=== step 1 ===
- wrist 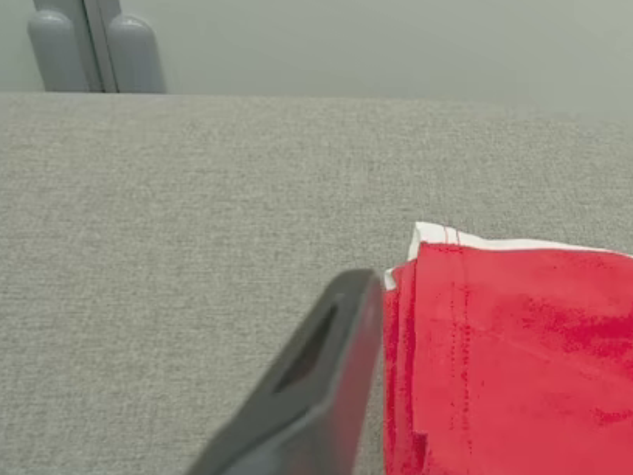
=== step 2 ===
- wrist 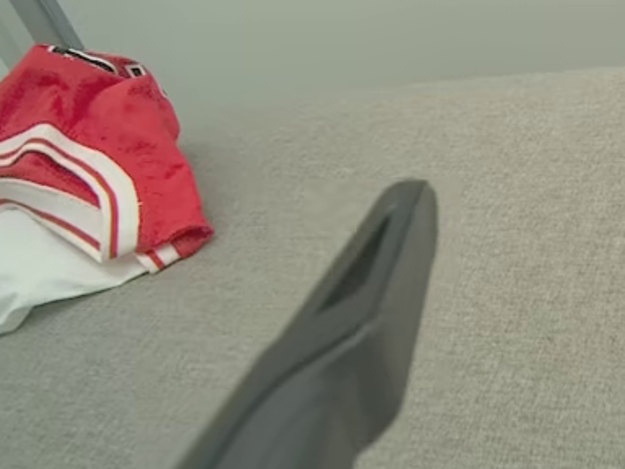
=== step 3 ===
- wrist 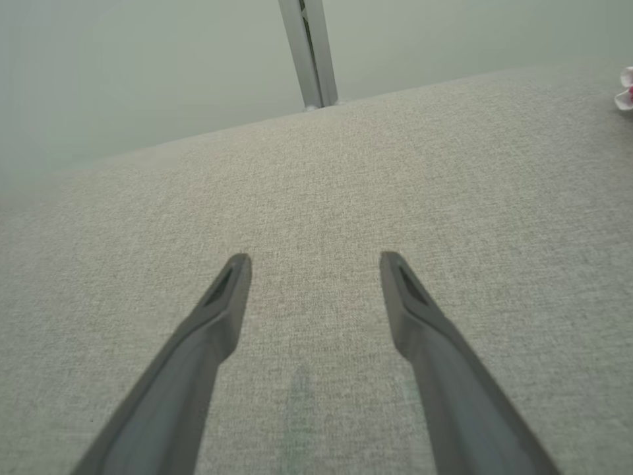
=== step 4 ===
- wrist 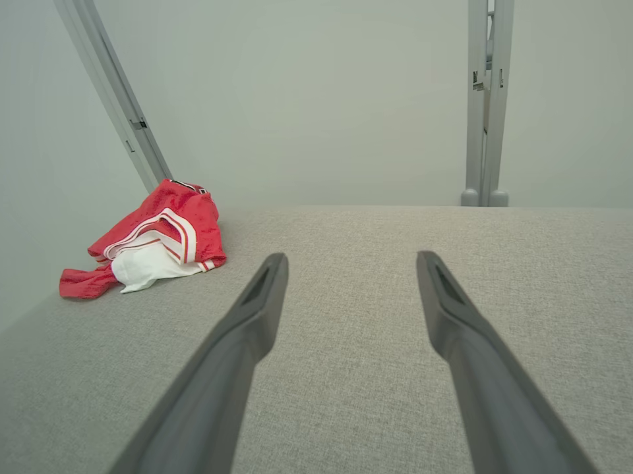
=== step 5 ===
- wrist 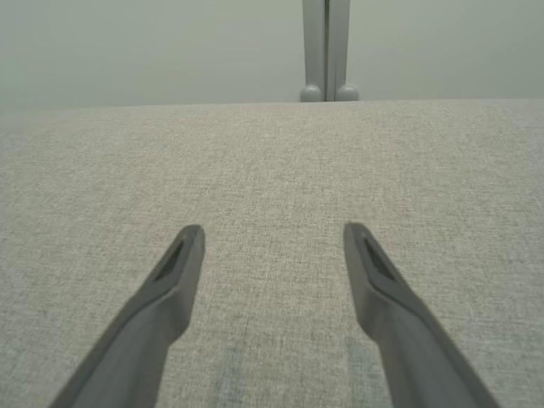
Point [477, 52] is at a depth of 569 millimeters.
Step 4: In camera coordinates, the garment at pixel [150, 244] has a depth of 469 millimeters.
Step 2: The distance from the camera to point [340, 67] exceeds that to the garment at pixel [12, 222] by 526 millimeters.
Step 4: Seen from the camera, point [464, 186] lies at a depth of 775 millimeters.
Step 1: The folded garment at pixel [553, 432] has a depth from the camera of 229 millimeters.
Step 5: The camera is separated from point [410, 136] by 257 millimeters.
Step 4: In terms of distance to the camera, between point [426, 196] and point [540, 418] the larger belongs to point [426, 196].
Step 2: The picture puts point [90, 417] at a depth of 396 millimeters.
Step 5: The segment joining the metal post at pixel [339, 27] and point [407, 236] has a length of 511 millimeters.
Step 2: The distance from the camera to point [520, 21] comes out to 858 millimeters.
